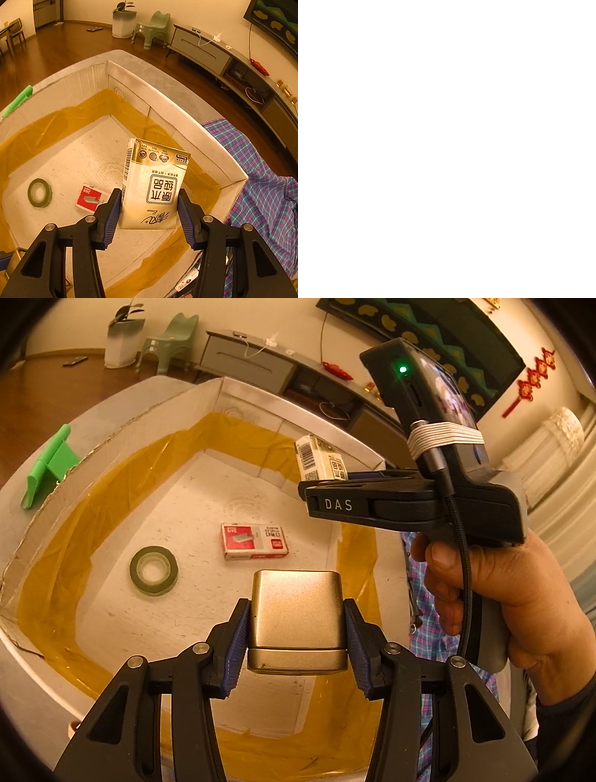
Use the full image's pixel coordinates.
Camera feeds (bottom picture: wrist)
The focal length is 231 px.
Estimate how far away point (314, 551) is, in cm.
29.1
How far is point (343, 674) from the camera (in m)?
0.155
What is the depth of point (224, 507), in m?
0.265
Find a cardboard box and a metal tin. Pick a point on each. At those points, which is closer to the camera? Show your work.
Cardboard box: at (238, 393), depth ~ 22.0 cm
Metal tin: at (297, 618), depth ~ 10.4 cm
Depths: 10.4 < 22.0
Closer: metal tin
